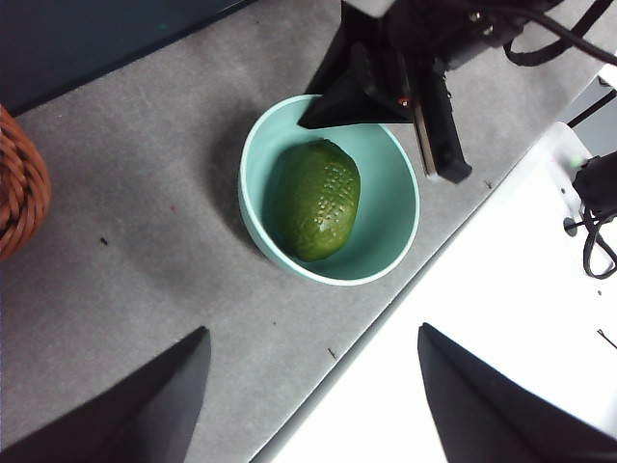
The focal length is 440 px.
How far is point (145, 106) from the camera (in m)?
0.28
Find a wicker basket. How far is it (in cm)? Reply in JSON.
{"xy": [24, 177], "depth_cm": 18.5}
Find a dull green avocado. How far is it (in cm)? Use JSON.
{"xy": [318, 192], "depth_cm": 25.9}
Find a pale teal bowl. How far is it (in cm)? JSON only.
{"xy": [378, 245], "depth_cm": 28.7}
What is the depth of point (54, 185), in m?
0.25
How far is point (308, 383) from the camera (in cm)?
28.4
